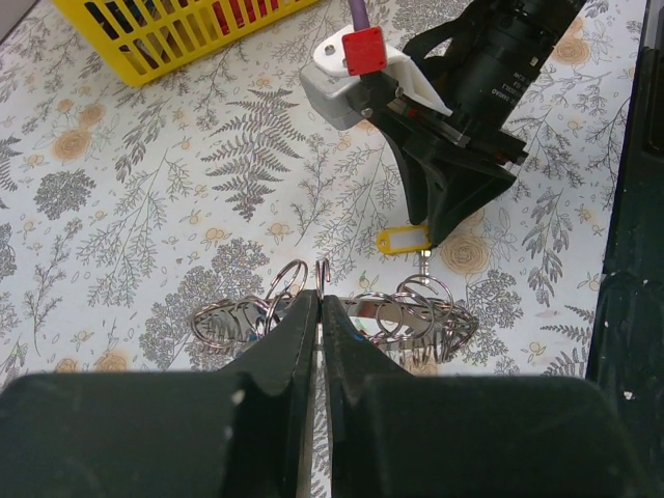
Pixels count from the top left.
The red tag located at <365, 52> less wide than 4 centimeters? Yes.
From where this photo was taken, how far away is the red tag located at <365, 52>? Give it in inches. ~7.7 inches.
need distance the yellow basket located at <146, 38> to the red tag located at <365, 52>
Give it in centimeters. ~30.1 centimeters.
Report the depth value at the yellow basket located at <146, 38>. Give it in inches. ~15.6 inches.
